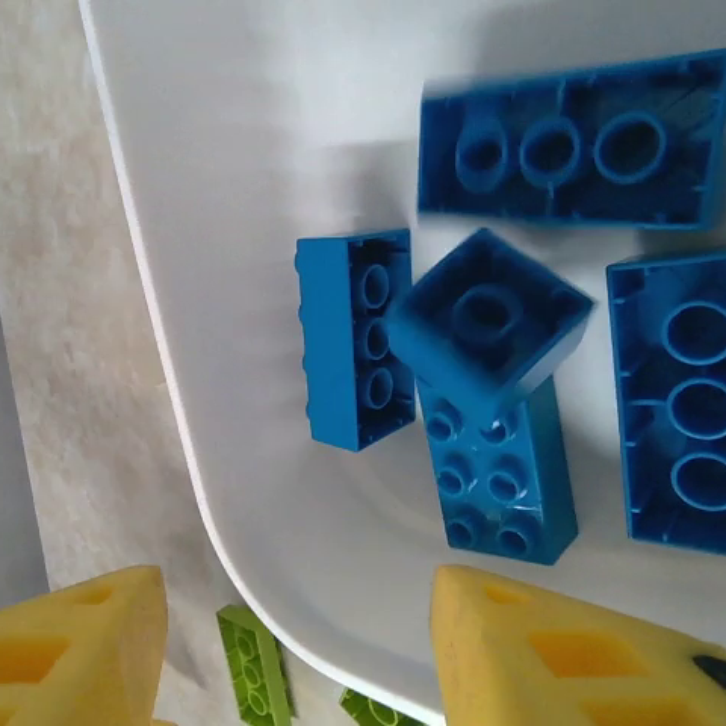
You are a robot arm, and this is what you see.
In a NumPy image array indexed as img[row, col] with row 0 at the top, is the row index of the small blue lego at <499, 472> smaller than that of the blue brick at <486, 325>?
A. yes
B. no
B
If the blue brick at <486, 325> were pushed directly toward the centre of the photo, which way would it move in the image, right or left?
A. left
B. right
A
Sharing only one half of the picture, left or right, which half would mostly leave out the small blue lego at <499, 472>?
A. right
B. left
B
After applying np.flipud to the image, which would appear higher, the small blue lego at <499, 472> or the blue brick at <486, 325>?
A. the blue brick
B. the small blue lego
B
